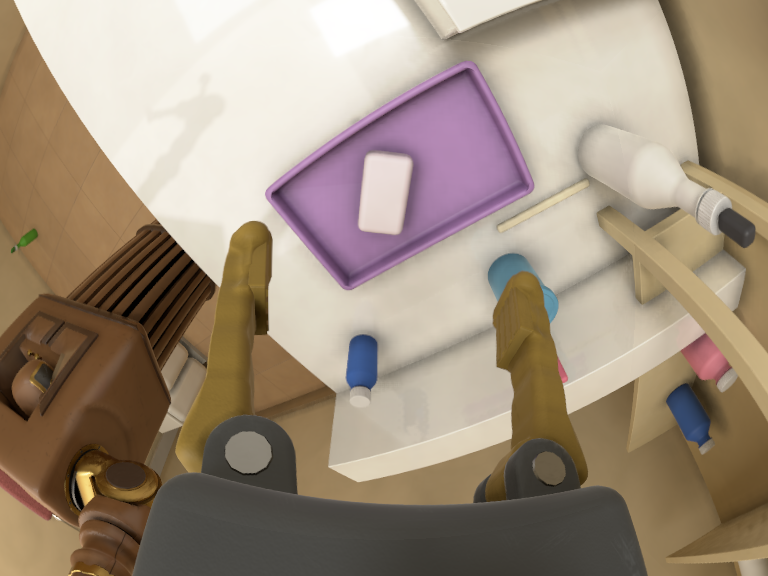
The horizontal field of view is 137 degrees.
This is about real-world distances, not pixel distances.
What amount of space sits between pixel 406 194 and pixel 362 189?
4.6 centimetres

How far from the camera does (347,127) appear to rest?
310 millimetres

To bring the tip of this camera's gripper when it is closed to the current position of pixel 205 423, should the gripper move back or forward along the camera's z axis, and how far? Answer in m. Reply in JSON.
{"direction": "back", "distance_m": 0.081}

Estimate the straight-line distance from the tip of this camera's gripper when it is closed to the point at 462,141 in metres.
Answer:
0.24

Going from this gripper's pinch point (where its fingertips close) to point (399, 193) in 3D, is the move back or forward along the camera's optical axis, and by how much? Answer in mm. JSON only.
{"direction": "forward", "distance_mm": 185}

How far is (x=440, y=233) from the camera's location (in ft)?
1.17

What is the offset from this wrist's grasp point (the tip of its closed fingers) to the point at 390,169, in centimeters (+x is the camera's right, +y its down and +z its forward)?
(0.3, -11.2, 17.0)

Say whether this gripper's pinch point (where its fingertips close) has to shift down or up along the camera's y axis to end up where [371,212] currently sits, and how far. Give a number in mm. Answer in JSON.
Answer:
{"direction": "up", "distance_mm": 73}

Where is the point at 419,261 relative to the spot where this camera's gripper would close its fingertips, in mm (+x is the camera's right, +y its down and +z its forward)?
(42, -27, 270)

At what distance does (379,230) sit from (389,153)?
8.4 cm

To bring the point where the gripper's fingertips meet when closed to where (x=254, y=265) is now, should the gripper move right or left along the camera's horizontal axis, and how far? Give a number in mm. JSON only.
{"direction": "left", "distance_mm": 46}

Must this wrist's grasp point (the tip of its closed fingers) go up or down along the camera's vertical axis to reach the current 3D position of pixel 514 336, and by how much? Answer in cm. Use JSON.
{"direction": "down", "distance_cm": 2.4}

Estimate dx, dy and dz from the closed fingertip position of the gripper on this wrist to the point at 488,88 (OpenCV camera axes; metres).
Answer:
(0.098, -0.187, 0.123)

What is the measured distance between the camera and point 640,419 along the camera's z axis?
20.38 inches

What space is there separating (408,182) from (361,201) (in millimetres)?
53

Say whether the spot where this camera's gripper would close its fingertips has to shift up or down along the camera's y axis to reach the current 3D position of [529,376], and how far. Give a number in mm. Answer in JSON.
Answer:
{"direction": "down", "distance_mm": 35}

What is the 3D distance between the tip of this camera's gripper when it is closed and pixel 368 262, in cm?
26.4

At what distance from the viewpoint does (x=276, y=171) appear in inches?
13.25

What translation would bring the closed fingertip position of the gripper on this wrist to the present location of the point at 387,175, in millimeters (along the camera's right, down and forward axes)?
(0, -107, 173)

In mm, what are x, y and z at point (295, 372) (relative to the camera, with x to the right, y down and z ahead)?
(-550, 525, 1895)
